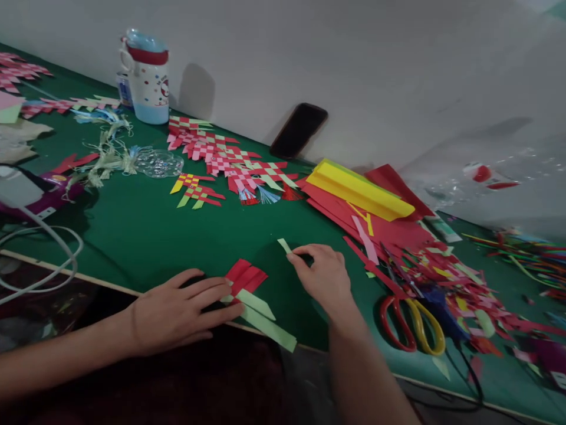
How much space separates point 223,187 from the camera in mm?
388

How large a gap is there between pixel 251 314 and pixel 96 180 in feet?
1.284

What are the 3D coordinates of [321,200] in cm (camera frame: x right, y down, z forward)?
(8.9, -4.0, 50.4)

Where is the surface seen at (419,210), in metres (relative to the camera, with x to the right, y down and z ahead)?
(0.346, -0.009, 0.599)

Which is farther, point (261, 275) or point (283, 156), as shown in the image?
point (283, 156)

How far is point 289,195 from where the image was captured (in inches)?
18.37

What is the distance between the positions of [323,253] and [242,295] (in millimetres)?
156

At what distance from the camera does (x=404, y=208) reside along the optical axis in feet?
1.799

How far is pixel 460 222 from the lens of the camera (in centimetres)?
80.1

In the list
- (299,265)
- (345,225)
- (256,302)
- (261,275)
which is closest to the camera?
(256,302)

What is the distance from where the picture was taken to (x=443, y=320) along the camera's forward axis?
17.04 inches

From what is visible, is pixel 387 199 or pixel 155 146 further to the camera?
pixel 387 199

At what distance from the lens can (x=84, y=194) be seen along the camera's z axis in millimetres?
238

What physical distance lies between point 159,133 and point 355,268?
60.8 cm

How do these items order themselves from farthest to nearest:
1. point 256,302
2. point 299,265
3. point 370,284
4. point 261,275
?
point 370,284 > point 299,265 > point 261,275 > point 256,302

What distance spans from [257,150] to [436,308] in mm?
601

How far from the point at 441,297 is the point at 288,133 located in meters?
0.576

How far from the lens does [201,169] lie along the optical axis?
0.390m

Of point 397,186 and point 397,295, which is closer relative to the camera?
point 397,295

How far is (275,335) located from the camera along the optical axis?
268mm

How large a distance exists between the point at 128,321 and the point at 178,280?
7.3 centimetres

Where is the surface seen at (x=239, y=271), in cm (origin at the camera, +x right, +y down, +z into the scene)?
(-7.1, 12.6, 29.0)

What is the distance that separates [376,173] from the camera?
592 millimetres
